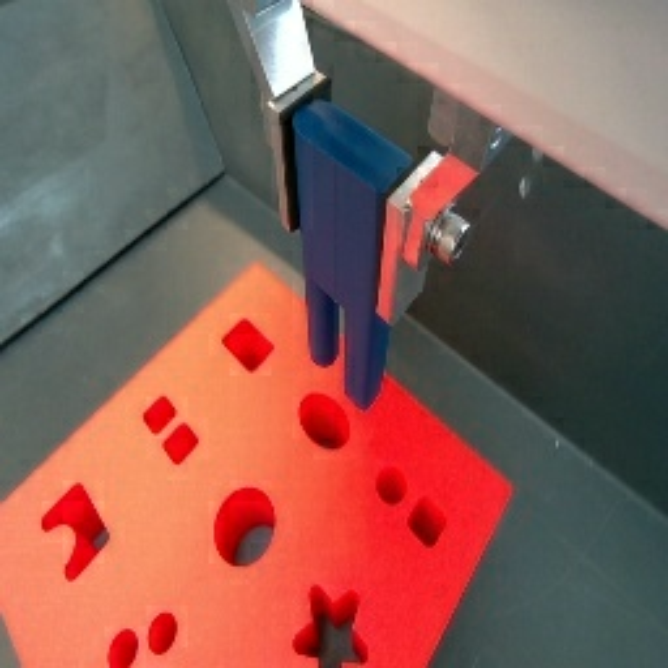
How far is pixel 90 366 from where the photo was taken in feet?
1.173

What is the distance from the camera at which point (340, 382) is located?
0.281 metres

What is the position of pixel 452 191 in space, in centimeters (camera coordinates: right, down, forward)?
(3.3, -2.8, 10.6)

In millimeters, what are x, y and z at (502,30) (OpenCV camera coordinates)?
(29, -38, 66)

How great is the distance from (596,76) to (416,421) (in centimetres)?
21.7

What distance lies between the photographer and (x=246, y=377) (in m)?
0.285

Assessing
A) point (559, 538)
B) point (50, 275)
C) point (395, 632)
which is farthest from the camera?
point (50, 275)

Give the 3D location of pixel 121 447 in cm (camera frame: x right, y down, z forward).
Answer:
(-13.3, 5.5, 26.3)

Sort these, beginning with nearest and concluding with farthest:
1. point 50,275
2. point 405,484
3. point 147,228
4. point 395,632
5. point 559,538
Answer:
point 395,632 < point 405,484 < point 559,538 < point 50,275 < point 147,228

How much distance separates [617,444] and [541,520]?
0.066m

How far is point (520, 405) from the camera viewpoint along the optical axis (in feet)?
1.053

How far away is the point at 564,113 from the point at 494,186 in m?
0.225

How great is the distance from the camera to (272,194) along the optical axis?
43.8 centimetres

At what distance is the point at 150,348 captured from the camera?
36.5cm

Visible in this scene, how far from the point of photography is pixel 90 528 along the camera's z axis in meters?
0.268

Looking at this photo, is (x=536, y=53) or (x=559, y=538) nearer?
(x=536, y=53)

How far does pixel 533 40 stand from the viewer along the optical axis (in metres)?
0.064

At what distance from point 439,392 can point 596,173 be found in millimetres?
274

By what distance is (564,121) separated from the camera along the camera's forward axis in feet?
0.216

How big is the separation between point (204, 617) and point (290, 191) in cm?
17.3

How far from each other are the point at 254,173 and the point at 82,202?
6.96 inches

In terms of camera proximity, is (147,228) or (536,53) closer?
(536,53)

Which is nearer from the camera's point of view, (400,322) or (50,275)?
(400,322)
